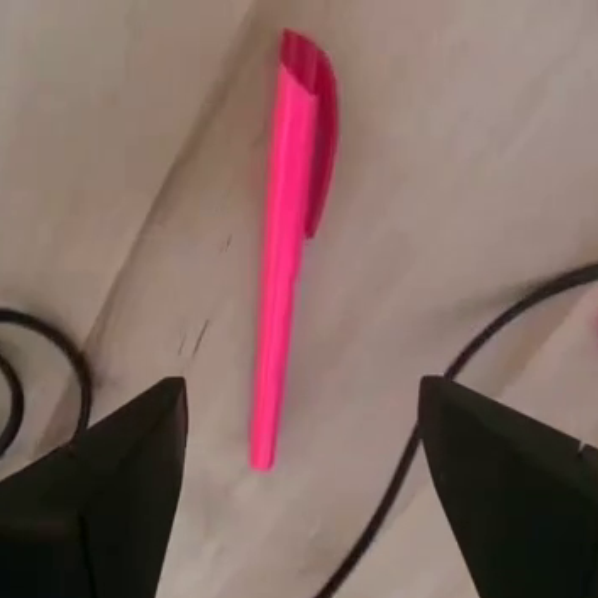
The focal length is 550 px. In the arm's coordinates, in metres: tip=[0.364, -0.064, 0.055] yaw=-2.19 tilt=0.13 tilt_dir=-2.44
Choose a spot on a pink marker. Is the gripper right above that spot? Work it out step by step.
Pink marker: at (288, 238)
Spot straight below the gripper: (267, 299)
Error right in the picture ≈ 0.006 m
Error up in the picture ≈ 0.019 m
Picture right, in the arm's axes = (cos(yaw), sin(yaw)) = (cos(-2.19), sin(-2.19)) = (-0.580, -0.814)
Picture up, in the arm's axes = (-sin(yaw), cos(yaw)) = (0.814, -0.580)
Move = error right · picture right + error up · picture up = 0.006 · (-0.580, -0.814) + 0.019 · (0.814, -0.580) = (0.012, -0.016) m
Goal = tip + move = (0.364, -0.064) + (0.012, -0.016) = (0.376, -0.080) m
Length of the move = √(0.012² + (-0.016)²) = 0.02000 m
Lined up (within 0.02 m)? 0.02000 ≥ 0.02, so no
